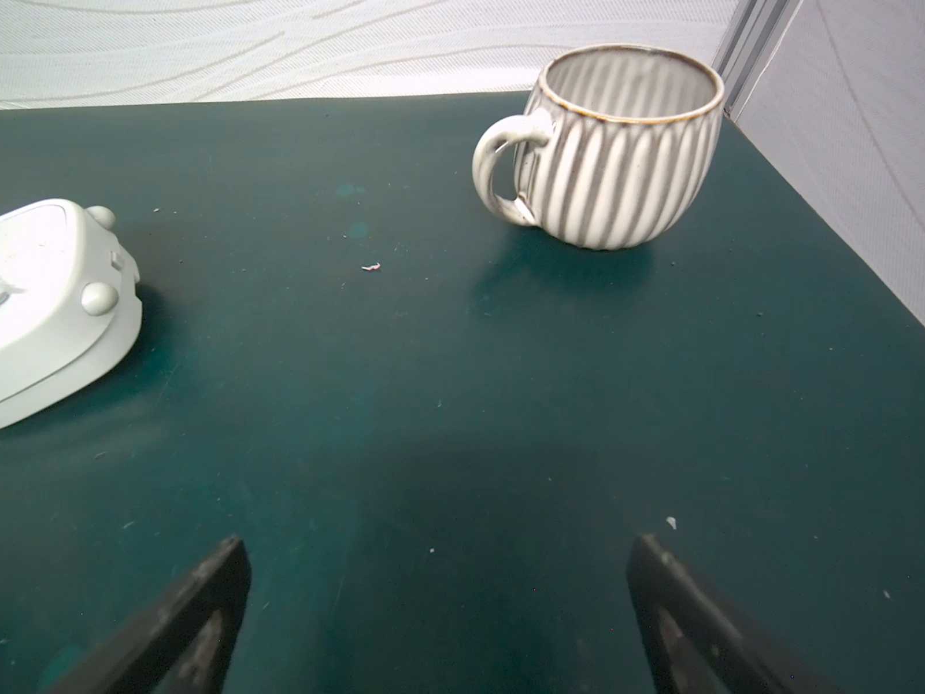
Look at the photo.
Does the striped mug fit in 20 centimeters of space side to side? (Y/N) Y
